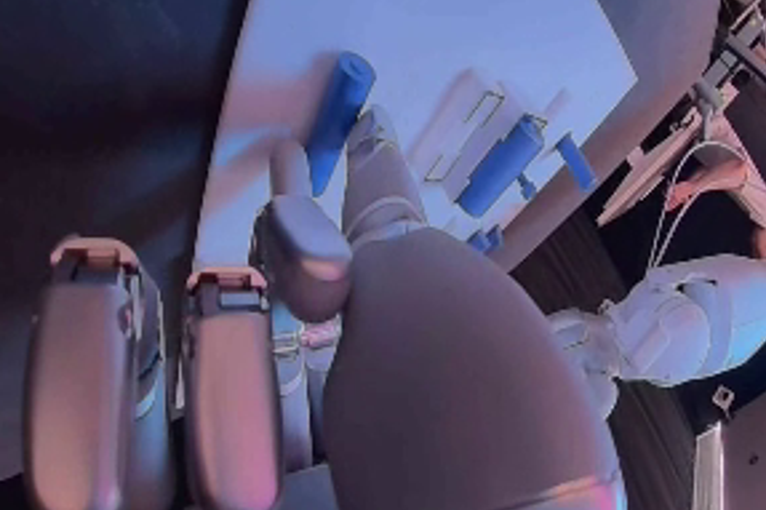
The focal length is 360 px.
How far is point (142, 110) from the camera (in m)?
0.098
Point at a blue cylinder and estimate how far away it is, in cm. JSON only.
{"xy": [503, 164], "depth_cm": 19.9}
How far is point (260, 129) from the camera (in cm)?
12.6
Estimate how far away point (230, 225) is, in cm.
15.8
